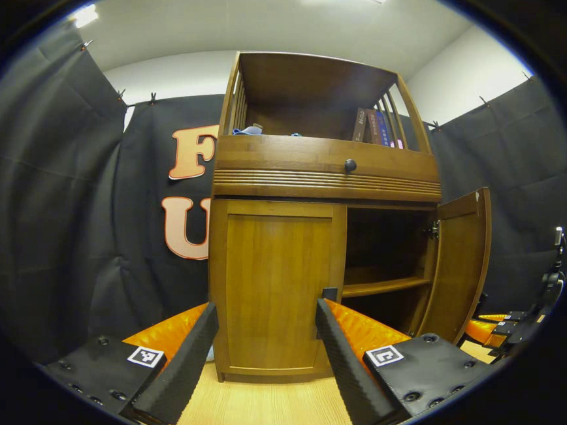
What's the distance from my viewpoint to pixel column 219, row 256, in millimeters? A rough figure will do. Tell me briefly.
About 372 mm from the camera.
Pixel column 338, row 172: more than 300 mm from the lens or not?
yes
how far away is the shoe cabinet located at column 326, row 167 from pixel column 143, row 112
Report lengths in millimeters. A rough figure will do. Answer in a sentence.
It's about 1045 mm.
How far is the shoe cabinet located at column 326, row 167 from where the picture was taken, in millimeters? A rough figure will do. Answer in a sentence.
It's roughly 405 mm from the lens.
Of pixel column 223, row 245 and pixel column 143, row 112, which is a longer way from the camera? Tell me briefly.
Probably pixel column 143, row 112.
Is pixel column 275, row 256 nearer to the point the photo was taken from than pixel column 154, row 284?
yes
